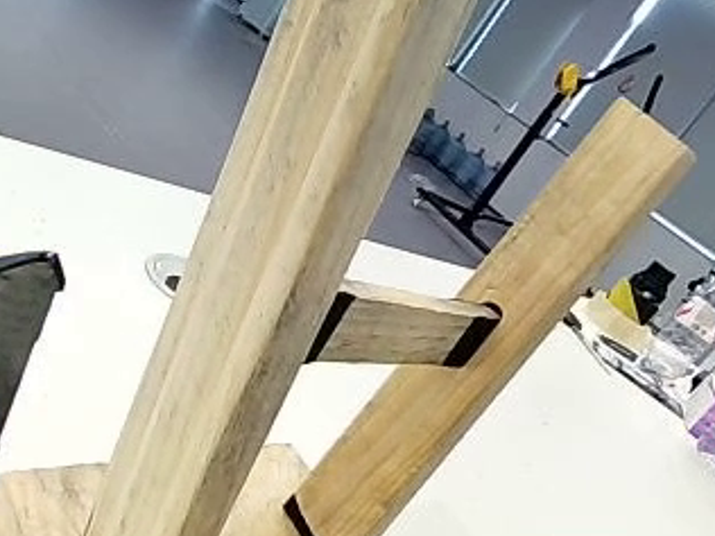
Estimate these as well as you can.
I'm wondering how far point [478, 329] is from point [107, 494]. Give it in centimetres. Looks like 13.0 centimetres.
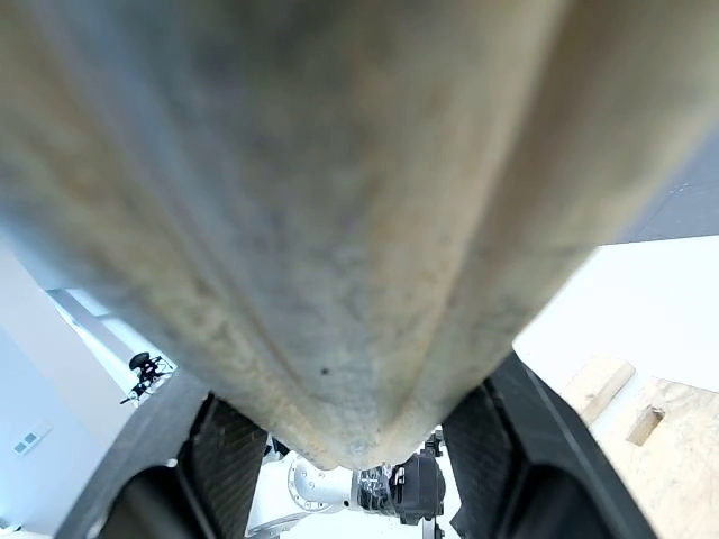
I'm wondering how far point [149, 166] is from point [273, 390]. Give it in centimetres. Looks like 4.3 centimetres.
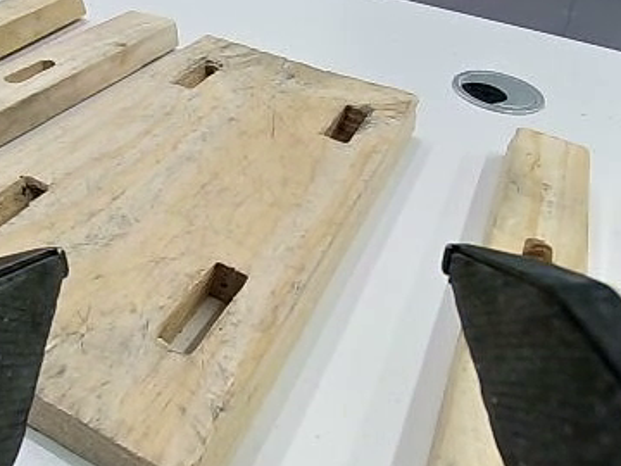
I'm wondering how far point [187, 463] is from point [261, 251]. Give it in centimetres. Looks like 8.1 centimetres.
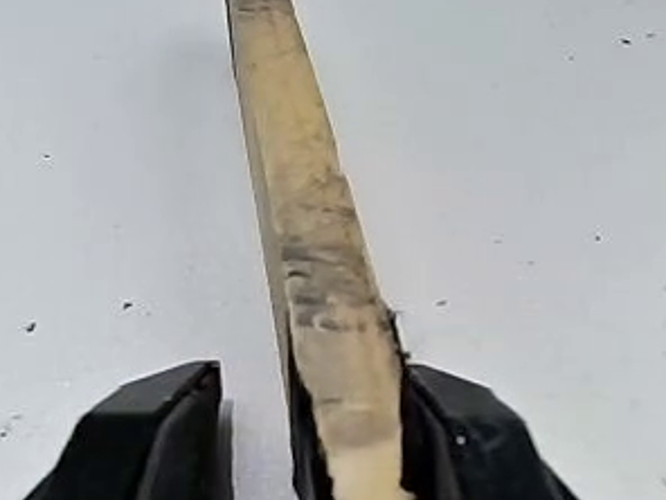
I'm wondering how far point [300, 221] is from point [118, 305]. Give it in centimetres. Looks like 4.1 centimetres.
